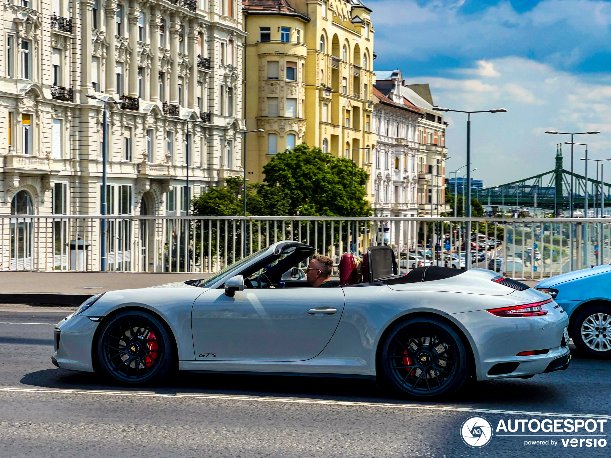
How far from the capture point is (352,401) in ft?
20.5

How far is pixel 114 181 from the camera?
5346cm

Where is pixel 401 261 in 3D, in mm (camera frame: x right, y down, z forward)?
(1565, 526, 13368)

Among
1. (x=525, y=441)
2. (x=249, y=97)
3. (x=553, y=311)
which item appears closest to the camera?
(x=525, y=441)

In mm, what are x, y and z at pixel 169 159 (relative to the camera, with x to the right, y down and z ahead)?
(-10010, -5094, 60464)

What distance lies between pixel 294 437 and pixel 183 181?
5853cm

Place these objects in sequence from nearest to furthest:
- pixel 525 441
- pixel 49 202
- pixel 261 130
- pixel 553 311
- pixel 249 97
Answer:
1. pixel 525 441
2. pixel 553 311
3. pixel 49 202
4. pixel 261 130
5. pixel 249 97

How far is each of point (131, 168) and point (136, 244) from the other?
40.2m

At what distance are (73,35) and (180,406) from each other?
47.3 metres

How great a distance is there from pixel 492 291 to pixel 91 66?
48035 millimetres

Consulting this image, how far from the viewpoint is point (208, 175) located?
66.7 metres

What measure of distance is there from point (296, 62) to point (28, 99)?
3617 cm

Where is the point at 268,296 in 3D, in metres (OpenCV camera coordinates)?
(-0.29, 0.53, 6.48)

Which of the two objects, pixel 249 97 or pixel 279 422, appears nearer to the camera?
pixel 279 422

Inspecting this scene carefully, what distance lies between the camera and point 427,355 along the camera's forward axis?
6.09 meters

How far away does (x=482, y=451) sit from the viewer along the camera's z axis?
196 inches

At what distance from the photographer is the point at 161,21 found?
59245mm

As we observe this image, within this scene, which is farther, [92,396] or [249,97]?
[249,97]

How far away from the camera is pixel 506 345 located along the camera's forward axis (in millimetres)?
6020

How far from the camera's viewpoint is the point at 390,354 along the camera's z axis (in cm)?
614

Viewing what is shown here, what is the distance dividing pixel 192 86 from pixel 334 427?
197 ft

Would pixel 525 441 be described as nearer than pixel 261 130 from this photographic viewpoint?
Yes

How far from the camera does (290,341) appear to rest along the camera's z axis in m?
6.33
